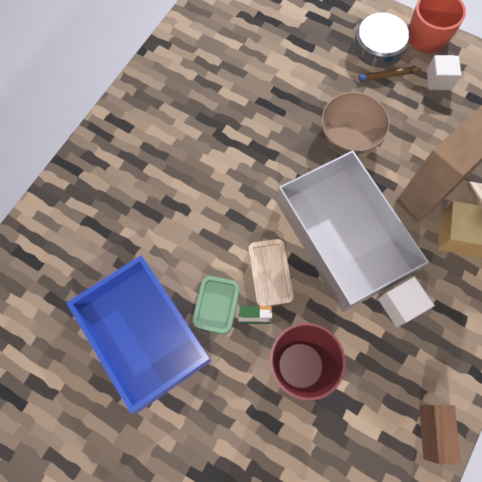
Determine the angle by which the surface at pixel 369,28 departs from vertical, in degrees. 90
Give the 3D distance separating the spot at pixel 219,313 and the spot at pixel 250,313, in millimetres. 64
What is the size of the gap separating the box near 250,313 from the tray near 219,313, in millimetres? 5
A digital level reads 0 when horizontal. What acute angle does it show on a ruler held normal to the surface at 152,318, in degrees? 90
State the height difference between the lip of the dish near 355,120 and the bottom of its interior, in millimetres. 31
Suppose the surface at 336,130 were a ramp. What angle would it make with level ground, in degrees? 0
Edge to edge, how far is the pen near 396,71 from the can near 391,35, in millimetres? 8
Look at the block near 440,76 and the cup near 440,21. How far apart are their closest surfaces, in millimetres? 29
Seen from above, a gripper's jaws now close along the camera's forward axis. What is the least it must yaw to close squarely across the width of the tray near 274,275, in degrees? 82
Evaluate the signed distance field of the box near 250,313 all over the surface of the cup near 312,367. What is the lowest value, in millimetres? 28
